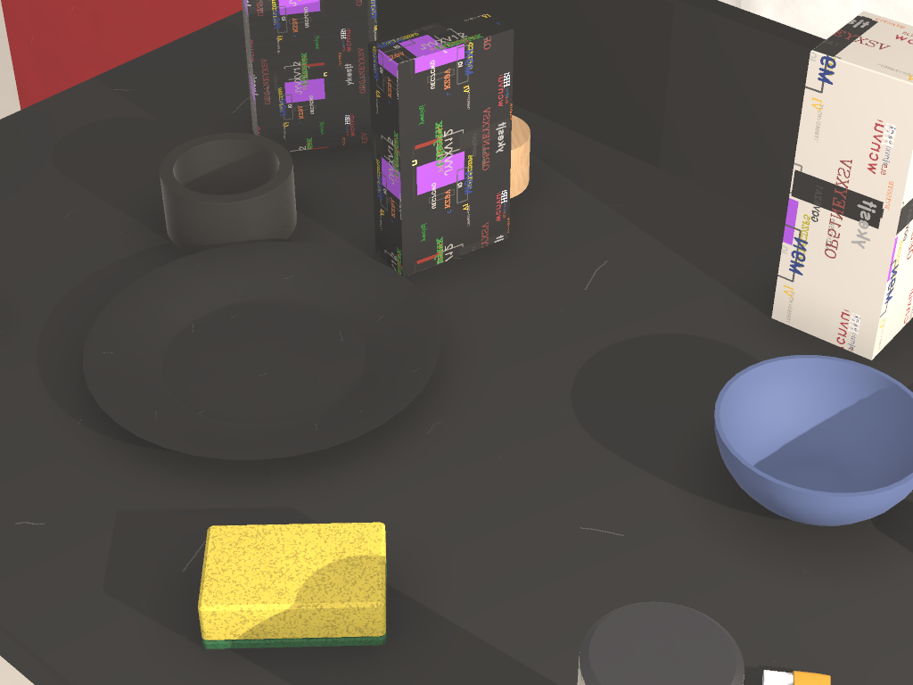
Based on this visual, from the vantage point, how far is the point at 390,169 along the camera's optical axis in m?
1.12

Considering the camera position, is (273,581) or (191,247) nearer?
(273,581)

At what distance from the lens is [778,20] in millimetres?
2209

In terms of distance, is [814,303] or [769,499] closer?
[769,499]

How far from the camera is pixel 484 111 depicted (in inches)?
44.25

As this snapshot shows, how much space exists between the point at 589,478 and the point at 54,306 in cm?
39.7

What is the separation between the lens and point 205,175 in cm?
123.1

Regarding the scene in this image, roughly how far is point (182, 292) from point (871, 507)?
1.588 feet

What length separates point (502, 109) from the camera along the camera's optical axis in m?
1.13

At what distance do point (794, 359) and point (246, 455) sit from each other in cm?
33.7

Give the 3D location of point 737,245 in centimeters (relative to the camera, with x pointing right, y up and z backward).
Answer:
(20.3, 7.0, -119.6)

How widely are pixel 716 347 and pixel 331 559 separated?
13.16 inches

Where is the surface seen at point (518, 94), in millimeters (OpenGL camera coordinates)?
(53, 212, -1417)

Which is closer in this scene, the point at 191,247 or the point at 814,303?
the point at 814,303

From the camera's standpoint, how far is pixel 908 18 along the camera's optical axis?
2.10 metres

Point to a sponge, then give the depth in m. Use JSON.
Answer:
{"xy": [293, 585], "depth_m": 0.885}

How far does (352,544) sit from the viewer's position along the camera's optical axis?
909mm

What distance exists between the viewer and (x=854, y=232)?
1.05m
